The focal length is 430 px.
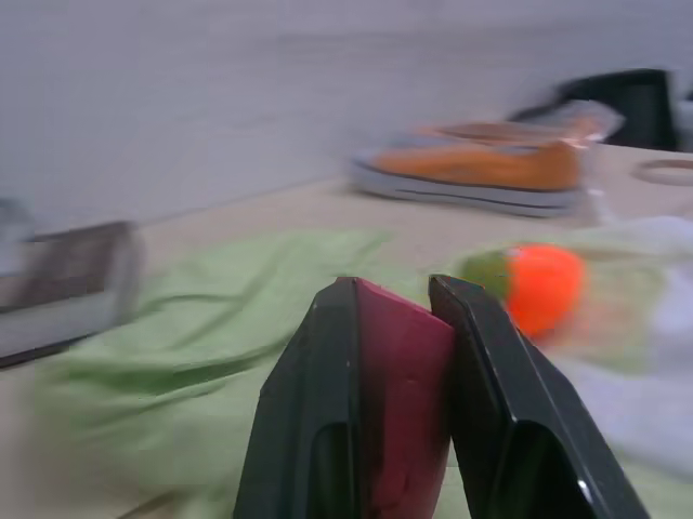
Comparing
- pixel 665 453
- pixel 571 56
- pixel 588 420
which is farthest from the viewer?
pixel 571 56

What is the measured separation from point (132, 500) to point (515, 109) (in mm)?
890

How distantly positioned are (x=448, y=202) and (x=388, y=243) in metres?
0.158

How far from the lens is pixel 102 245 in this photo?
1.179 ft

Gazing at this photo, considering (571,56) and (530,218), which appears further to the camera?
(571,56)

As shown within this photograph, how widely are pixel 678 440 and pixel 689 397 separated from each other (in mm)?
36

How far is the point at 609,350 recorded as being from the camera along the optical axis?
0.231 m

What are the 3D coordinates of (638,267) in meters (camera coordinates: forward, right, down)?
(0.311, 0.215, 0.005)

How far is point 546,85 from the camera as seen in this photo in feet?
2.787

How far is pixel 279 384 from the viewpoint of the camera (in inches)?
2.56

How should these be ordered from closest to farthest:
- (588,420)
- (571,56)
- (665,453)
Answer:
(588,420) < (665,453) < (571,56)

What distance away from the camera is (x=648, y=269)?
305 mm

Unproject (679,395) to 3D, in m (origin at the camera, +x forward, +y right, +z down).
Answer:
(0.202, 0.160, 0.065)

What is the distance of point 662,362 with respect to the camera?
0.222 metres

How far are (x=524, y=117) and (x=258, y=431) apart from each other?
92.6 centimetres

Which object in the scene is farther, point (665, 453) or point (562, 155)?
point (562, 155)

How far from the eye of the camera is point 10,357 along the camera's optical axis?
0.899ft

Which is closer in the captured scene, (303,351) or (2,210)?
(303,351)

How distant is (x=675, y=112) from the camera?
862 millimetres

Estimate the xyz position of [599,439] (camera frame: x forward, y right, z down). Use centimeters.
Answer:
(5.9, 3.5, 2.5)

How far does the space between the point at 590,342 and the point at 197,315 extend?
23.0 centimetres

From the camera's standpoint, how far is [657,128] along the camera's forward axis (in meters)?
0.875

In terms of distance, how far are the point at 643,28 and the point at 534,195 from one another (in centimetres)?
67.9
